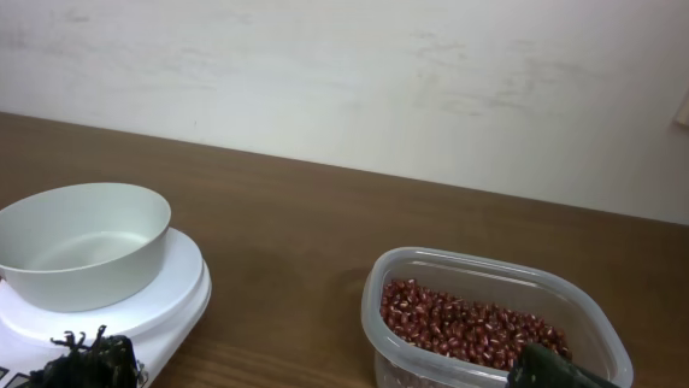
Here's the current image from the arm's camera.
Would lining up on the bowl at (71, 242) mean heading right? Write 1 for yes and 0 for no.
0
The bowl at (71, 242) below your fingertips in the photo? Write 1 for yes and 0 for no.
0
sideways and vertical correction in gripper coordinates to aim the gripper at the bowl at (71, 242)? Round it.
0.22 m to the left / 0.08 m down
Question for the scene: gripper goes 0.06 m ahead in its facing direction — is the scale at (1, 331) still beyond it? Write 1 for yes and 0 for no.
1
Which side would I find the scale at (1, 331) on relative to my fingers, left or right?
left
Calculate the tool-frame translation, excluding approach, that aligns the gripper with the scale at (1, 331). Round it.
0.22 m to the left / 0.11 m down
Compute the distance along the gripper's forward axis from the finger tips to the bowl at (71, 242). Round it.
~0.21 m
